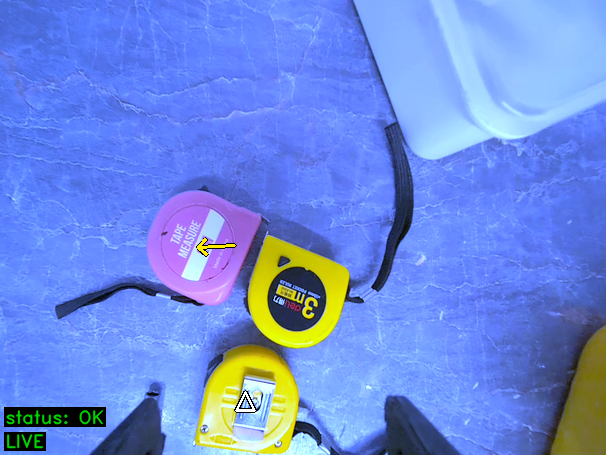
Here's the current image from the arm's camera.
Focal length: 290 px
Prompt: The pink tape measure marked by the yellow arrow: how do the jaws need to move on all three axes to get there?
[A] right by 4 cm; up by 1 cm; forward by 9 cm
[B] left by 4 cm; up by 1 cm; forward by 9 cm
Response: B

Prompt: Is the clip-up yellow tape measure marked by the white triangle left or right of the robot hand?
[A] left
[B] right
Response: A

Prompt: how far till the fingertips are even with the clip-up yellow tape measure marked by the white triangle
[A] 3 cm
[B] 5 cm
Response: B

